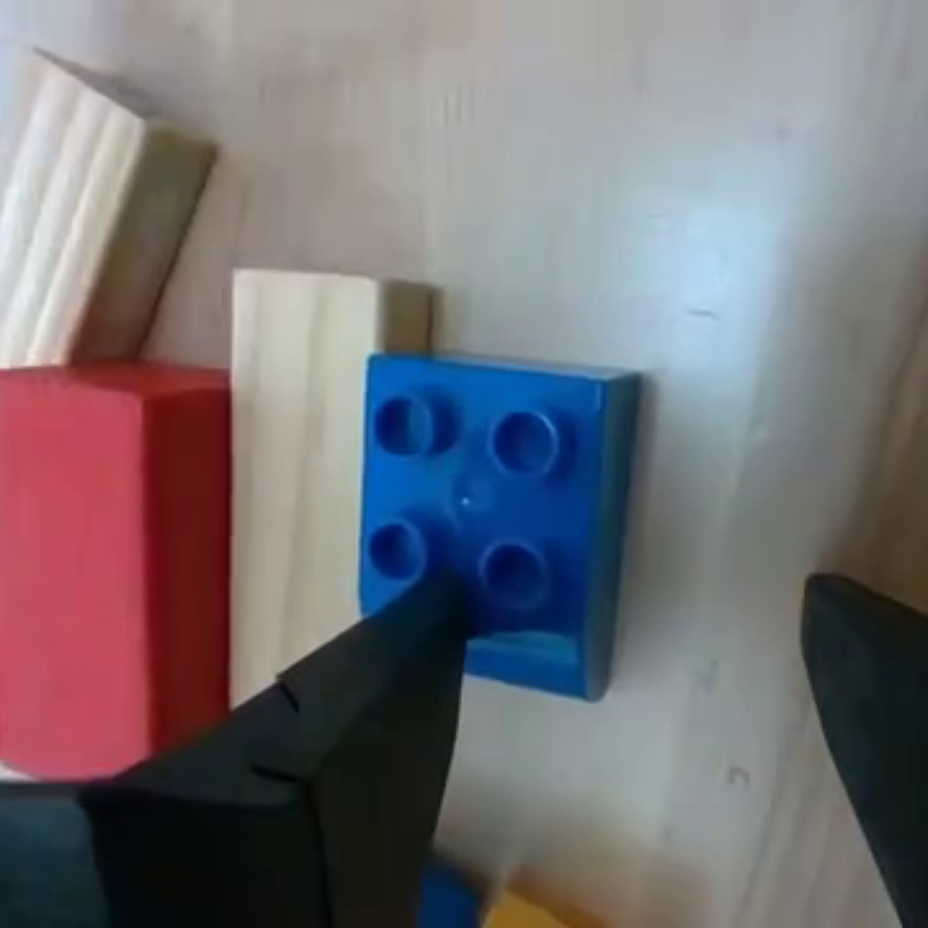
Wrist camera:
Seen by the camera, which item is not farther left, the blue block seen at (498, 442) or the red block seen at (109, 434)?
The blue block.

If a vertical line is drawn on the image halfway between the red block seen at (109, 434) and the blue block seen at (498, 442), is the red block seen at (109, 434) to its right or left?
Left.

